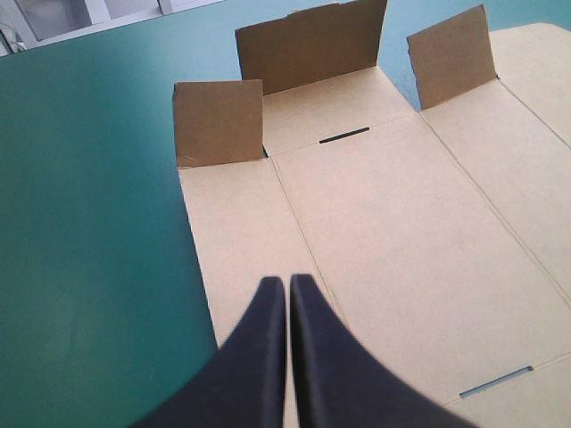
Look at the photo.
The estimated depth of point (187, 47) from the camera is 620 mm.
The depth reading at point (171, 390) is 339 mm.
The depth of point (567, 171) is 442 mm.
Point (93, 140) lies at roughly 516 mm from the camera.
